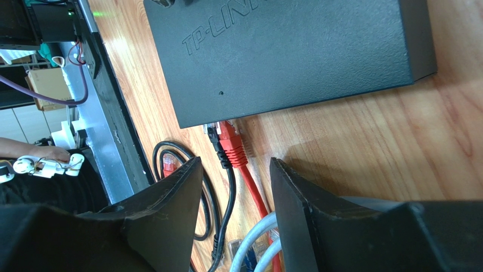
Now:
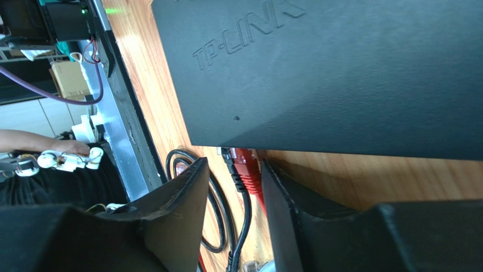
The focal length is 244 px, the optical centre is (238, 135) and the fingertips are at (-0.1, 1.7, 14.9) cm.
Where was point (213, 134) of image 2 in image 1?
[200, 112]
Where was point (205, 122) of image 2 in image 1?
[192, 102]
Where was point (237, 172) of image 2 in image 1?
[222, 148]
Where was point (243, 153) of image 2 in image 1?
[227, 129]
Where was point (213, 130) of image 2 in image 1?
[199, 108]
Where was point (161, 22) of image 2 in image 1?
[152, 15]
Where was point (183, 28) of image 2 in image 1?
[174, 19]
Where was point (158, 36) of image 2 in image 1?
[148, 31]
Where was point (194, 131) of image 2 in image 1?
[182, 113]
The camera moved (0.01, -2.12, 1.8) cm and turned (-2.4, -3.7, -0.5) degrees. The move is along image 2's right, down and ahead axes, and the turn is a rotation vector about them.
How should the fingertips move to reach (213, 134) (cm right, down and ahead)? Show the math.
Match in image 1: (200, 112)
Lens distortion: small
With the camera's turn undone = (200, 112) rotated by (2.4, 3.7, 0.5) degrees = (216, 102)
Disparity in y = 102 - 134 = -32 px
Pixels from centre = 102 - 135 = -33 px
Depth = (focal length × move down - pixels from centre × move ahead) / disparity = (244 × (-2.12) - (-33) × 1.8) / (-32) = (-517.28 - (-59.4)) / (-32) = -457.88 / (-32) = 14.3 cm
Right of the camera = (x - centre x) × depth / focal length = (213 - 238) × 14.3 / 244 = -1.5 cm
Down from the camera = (y - centre y) × depth / focal length = (134 - 135) × 14.3 / 244 = -0.1 cm
From the fingertips = (right, down, depth) - fingertips = (-1.5, -0.1, 14.3) - (-0.1, 1.7, 14.9) = (-1.4, -1.8, -0.6) cm
Between the fingers? maybe
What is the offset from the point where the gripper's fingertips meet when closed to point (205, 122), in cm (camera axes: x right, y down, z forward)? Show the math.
Match in image 1: (192, 102)
Lens distortion: small
With the camera's turn undone = (192, 102) rotated by (2.4, 3.7, 0.5) degrees = (208, 92)
Disparity in y = 92 - 122 = -30 px
Pixels from centre = 92 - 135 = -43 px
Depth = (focal length × move down - pixels from centre × move ahead) / disparity = (244 × (-2.12) - (-43) × 1.8) / (-30) = (-517.28 - (-77.4)) / (-30) = -439.88 / (-30) = 14.7 cm
Right of the camera = (x - centre x) × depth / focal length = (205 - 238) × 14.7 / 244 = -2.0 cm
Down from the camera = (y - centre y) × depth / focal length = (122 - 135) × 14.7 / 244 = -0.8 cm
From the fingertips = (right, down, depth) - fingertips = (-2.0, -0.8, 14.7) - (-0.1, 1.7, 14.9) = (-1.9, -2.5, -0.2) cm
Between the fingers? no
